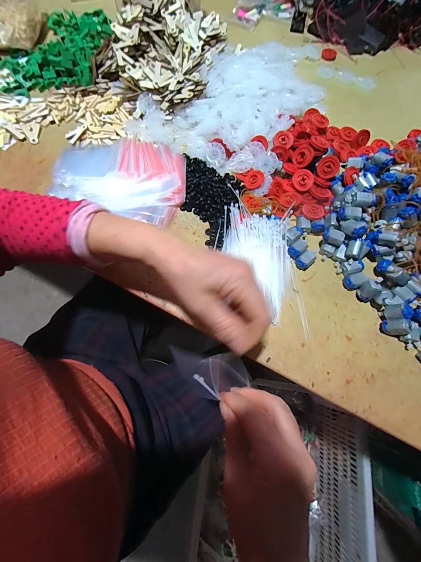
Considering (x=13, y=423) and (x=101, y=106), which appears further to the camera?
(x=101, y=106)

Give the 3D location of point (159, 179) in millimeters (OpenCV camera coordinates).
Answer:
(-83, -166, 387)

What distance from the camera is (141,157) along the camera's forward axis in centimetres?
39.9

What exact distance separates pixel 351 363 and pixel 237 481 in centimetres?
19.9

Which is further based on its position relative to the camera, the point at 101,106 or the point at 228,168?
the point at 101,106

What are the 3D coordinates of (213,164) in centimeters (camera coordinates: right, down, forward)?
(0.5, -19.7, 40.2)

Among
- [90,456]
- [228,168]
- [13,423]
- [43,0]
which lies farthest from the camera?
[43,0]

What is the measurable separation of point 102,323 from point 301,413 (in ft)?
2.65

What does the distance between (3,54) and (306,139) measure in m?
0.67

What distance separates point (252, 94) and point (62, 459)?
0.58 metres

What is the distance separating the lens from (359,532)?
587 mm

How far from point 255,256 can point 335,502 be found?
2.695 feet

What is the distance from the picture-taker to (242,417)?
0.660ft

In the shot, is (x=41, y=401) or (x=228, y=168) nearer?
(x=41, y=401)

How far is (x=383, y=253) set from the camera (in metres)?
0.34

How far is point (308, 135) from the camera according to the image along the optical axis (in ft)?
1.27

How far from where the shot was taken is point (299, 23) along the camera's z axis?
0.55 meters

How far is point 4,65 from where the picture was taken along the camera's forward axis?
0.49m

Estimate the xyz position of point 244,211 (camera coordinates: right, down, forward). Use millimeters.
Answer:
(52, -106, 362)

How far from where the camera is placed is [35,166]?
418 millimetres

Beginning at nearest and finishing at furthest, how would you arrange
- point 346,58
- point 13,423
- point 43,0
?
point 13,423 < point 346,58 < point 43,0

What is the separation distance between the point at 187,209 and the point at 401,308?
325 millimetres

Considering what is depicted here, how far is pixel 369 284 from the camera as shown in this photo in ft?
1.03
